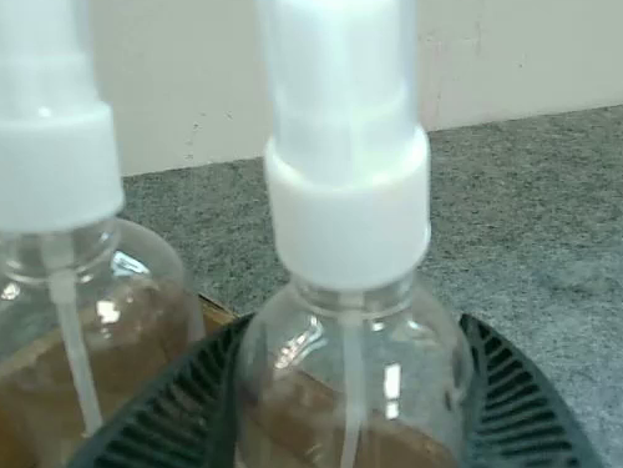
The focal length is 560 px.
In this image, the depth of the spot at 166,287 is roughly 0.119 m.
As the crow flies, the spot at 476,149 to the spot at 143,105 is 0.177 m.
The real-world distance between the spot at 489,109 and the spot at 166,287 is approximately 0.261 m.
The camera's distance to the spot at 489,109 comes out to 0.327 m.
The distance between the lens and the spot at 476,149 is 0.308 m.
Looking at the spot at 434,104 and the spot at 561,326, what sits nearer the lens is the spot at 561,326.
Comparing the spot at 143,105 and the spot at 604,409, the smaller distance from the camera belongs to the spot at 604,409.
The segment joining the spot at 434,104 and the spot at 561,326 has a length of 0.153 m.
